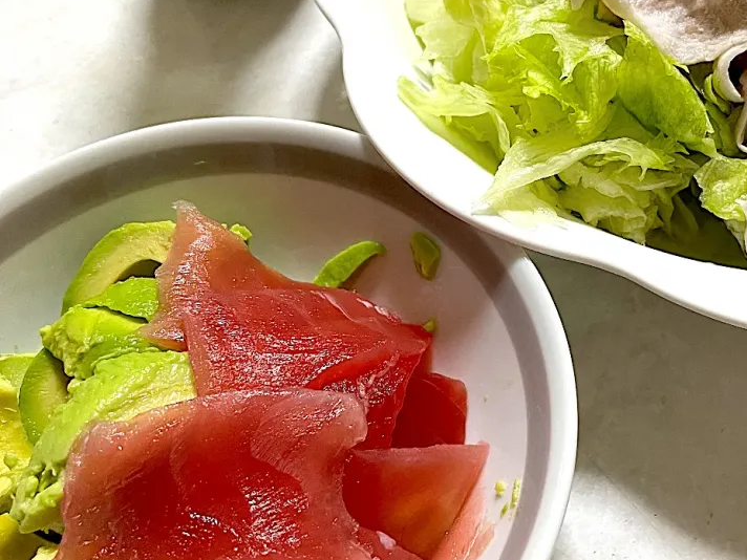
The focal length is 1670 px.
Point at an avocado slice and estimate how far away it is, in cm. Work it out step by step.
Pixel: (97, 405)
Edges: (11, 509), (167, 351)
Apparent span = √((167 - 11)² + (509 - 351)²) = 222 px
Real span ≈ 5.6 cm
Depth = focal length × real span / apparent span = 1670 × 5.6 / 222 = 42.1 cm
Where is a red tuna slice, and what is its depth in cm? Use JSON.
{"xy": [209, 495], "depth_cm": 41.3}
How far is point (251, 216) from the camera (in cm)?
49.2
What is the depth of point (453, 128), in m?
0.504
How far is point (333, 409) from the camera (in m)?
0.419
